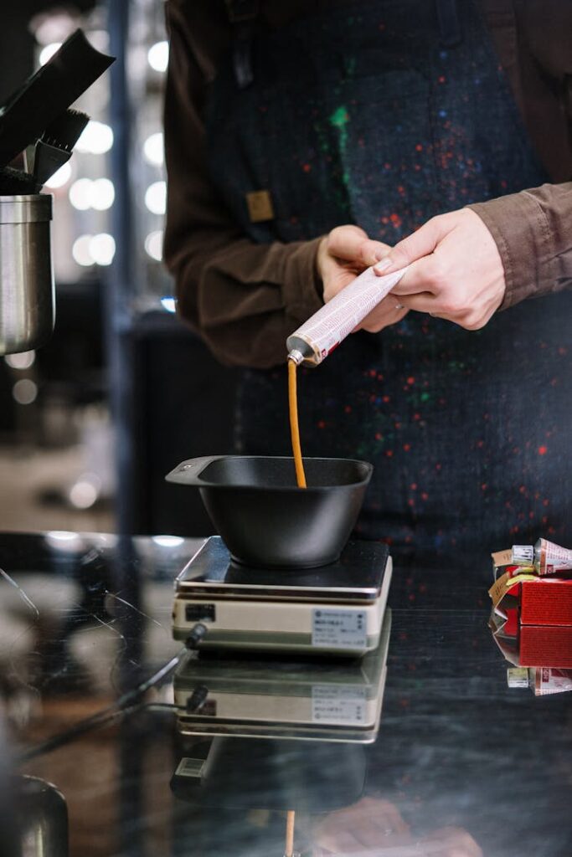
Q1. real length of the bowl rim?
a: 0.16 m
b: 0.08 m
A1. a

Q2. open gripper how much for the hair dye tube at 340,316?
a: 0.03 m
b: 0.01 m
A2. a

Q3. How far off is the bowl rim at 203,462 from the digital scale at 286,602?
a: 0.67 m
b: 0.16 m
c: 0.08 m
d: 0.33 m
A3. b

